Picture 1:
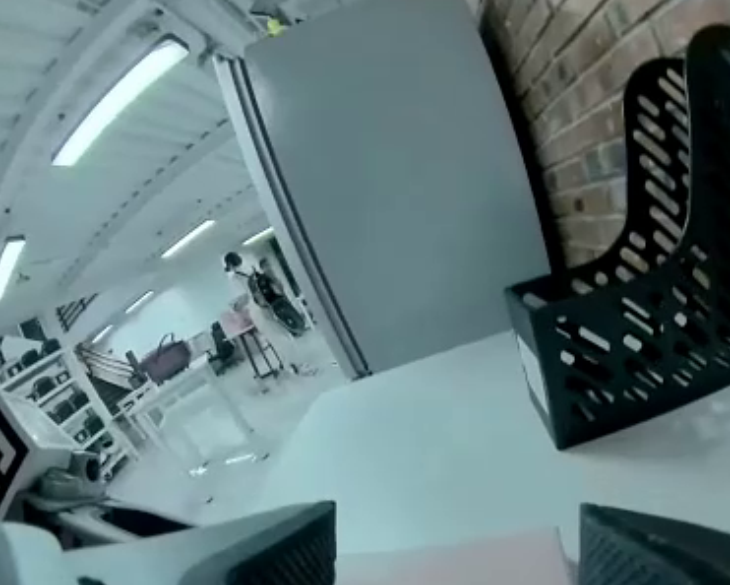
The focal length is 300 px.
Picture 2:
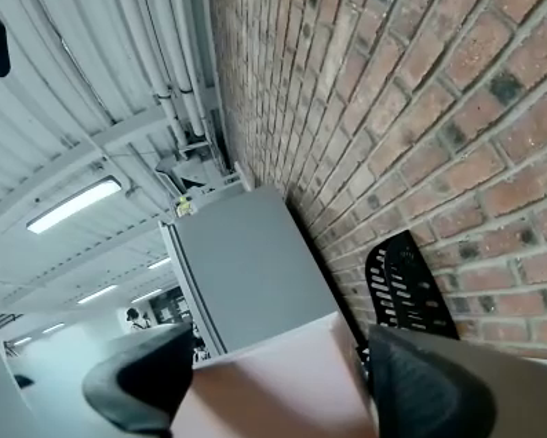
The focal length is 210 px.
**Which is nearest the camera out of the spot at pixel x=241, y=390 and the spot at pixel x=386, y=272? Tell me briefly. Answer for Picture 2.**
The spot at pixel x=241, y=390.

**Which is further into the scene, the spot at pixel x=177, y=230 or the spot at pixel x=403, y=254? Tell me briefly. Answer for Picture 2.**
I think the spot at pixel x=177, y=230.

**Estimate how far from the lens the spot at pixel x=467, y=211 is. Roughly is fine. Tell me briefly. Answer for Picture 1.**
I'd estimate 60 cm.

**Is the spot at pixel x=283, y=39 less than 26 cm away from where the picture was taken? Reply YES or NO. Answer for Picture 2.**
NO.

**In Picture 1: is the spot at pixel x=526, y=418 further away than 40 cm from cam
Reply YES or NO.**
NO.

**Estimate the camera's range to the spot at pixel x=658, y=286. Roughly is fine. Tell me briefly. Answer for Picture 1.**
The depth is 14 cm.

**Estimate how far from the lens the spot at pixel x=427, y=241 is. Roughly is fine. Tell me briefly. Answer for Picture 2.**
Looks like 37 cm.

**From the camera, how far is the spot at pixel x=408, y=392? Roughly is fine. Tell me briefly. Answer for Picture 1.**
The depth is 40 cm.

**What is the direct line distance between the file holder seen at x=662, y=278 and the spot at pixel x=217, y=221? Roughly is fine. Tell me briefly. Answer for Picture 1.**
Close to 530 cm.

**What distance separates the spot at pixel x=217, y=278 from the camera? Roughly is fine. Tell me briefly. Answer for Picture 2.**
The spot at pixel x=217, y=278 sits about 79 cm away.

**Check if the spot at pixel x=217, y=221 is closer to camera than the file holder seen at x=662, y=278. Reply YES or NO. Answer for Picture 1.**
NO.

